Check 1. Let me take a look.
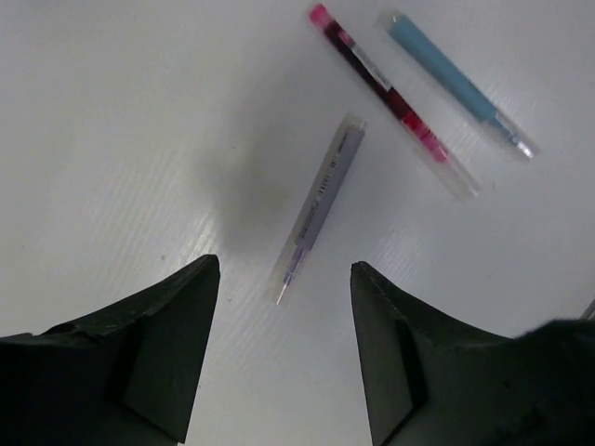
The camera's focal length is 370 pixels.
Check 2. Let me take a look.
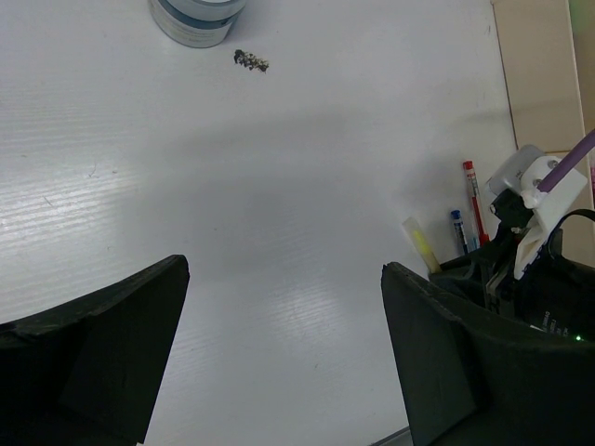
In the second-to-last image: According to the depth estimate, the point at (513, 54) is 21.0 cm from the camera.
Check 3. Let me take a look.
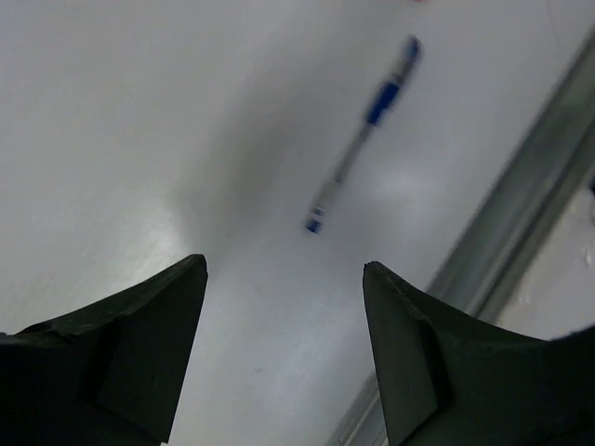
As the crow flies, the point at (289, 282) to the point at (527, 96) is 23.0 cm.
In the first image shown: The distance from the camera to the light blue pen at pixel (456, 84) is 20.5 cm.
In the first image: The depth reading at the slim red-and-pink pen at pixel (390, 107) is 20.7 cm.
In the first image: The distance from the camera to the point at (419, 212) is 22.5 cm.
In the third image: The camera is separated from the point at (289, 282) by 25.3 cm.
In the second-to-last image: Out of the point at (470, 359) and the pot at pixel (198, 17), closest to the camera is the point at (470, 359).
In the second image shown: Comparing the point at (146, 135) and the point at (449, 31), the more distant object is the point at (449, 31).
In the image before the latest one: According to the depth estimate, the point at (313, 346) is 33.8 cm from the camera.
